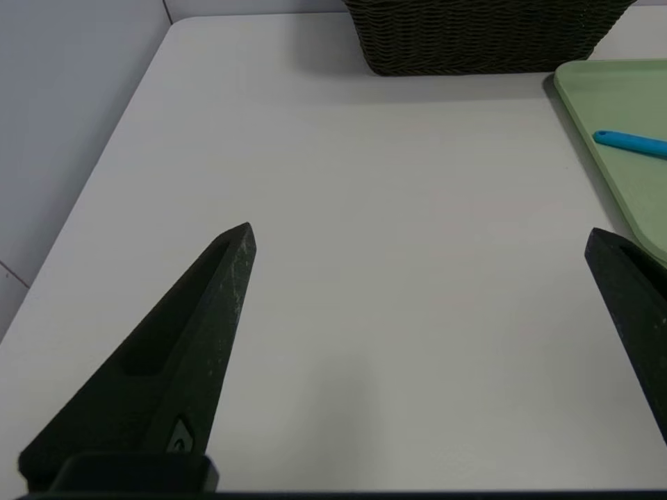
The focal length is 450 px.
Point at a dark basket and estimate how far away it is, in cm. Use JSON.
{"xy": [426, 37], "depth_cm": 42.2}
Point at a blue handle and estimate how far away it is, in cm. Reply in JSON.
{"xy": [652, 146], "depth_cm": 37.3}
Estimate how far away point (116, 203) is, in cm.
35.2
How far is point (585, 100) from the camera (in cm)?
43.2
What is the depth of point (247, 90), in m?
0.453
